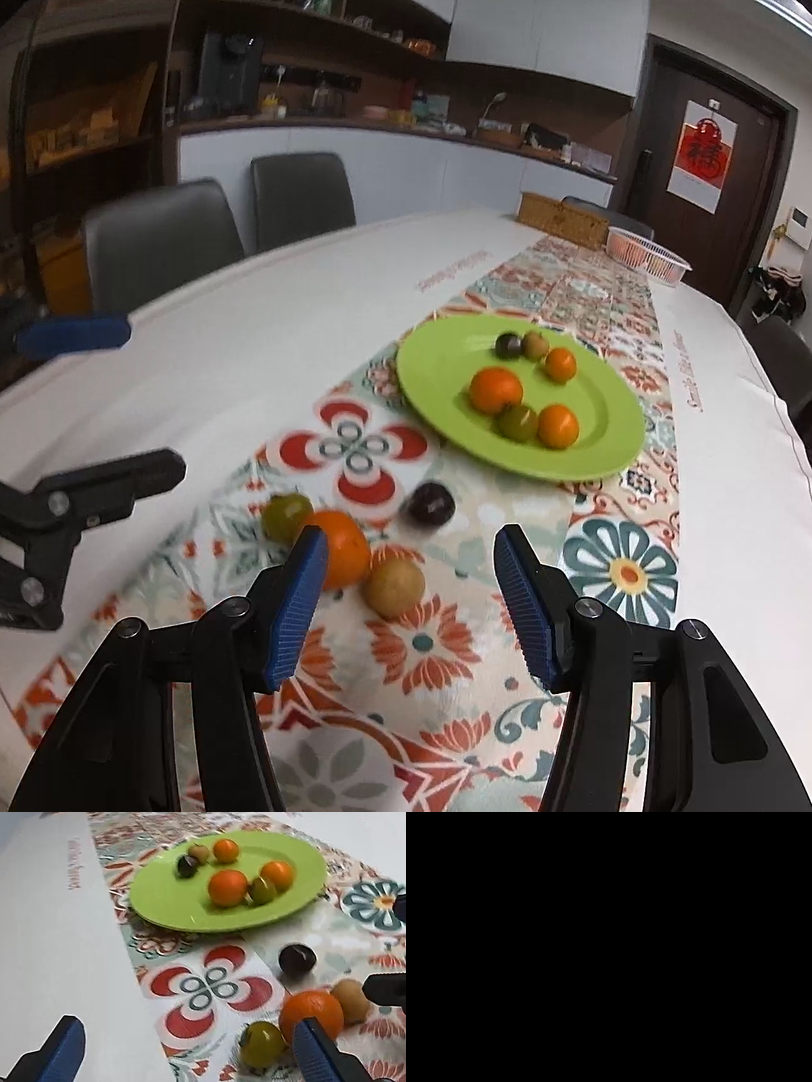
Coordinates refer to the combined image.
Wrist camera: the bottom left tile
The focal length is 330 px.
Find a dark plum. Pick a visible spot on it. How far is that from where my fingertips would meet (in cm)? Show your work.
Where the fingertips would meet: at (187, 1019), depth ≈ 13.1 cm
Dark plum: at (297, 959), depth ≈ 23.0 cm
Ahead = object depth - fingertip depth = 23.0 - 13.1 = 9.9 cm
Right of the fingertips ≈ 7.9 cm
Down from the fingertips ≈ -1.7 cm
Total distance = √(ahead² + right² + down²) = √(9.9² + 7.9² + (-1.7)²) = 12.8 cm
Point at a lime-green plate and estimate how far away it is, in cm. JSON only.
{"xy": [182, 903], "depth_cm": 34.8}
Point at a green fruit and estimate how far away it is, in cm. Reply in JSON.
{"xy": [262, 1044], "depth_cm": 17.9}
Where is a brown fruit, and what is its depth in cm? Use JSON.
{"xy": [353, 999], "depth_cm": 18.7}
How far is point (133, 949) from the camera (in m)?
0.310
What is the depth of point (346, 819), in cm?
46.8
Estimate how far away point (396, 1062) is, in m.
0.164
